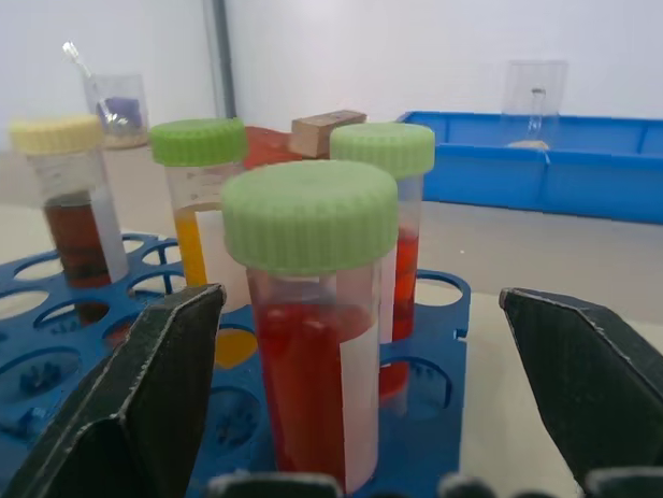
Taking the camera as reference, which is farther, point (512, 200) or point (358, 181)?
point (512, 200)

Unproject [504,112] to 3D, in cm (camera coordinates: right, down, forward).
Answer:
(19.7, -15.6, 48.5)

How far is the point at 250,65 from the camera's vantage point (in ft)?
2.982

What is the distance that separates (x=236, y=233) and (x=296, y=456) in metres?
0.061

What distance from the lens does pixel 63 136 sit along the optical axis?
0.173 metres

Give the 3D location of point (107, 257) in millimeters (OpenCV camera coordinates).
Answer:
(-106, 4, 200)

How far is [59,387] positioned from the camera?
13.7cm

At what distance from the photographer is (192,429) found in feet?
0.241

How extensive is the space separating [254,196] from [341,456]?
0.068 metres

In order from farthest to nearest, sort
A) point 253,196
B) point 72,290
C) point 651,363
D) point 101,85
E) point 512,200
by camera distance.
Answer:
1. point 101,85
2. point 512,200
3. point 72,290
4. point 253,196
5. point 651,363

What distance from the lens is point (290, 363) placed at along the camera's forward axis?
9.5cm

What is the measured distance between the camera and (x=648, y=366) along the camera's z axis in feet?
0.201

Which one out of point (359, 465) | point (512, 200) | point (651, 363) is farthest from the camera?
point (512, 200)

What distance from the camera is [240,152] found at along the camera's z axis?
164 millimetres

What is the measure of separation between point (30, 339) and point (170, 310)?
12.9 cm

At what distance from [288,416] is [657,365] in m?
0.075

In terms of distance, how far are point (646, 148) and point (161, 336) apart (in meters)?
0.621

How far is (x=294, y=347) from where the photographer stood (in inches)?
3.66

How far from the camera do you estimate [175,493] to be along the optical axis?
65mm

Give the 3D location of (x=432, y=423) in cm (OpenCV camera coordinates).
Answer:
(3.1, 5.3, 12.9)

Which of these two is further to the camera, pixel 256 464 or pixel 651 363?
pixel 256 464

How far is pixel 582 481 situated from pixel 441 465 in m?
0.052

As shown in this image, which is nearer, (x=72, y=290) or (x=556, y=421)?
(x=556, y=421)
